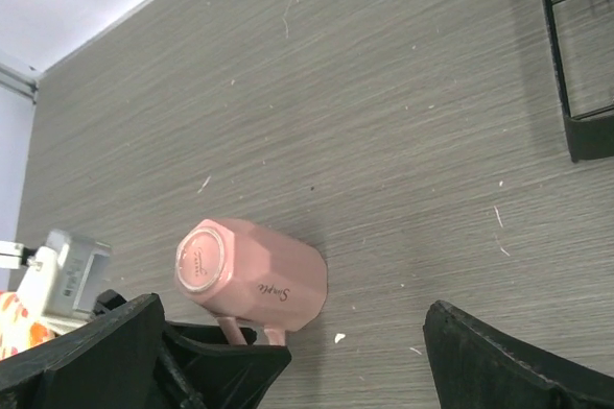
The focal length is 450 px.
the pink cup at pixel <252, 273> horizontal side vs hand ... left
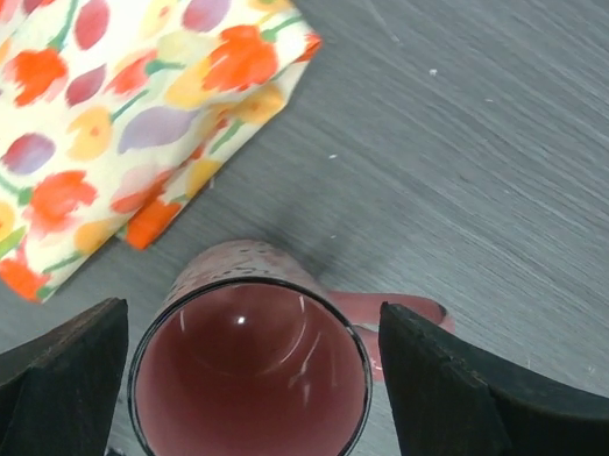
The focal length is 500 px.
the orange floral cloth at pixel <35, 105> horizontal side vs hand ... left
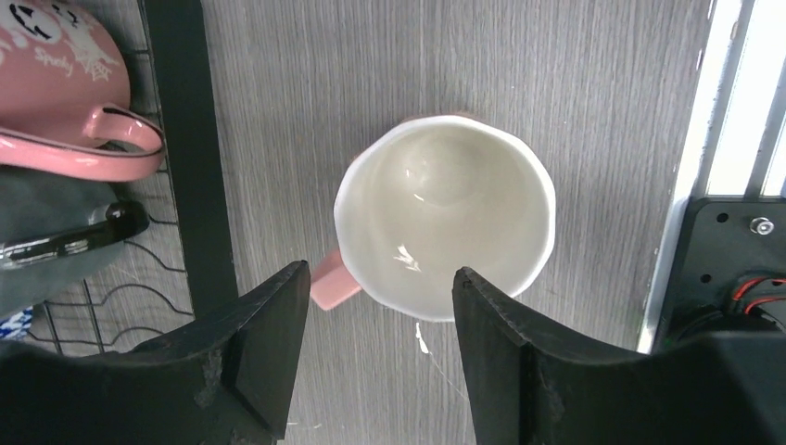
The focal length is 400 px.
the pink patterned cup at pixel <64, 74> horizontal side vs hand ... left
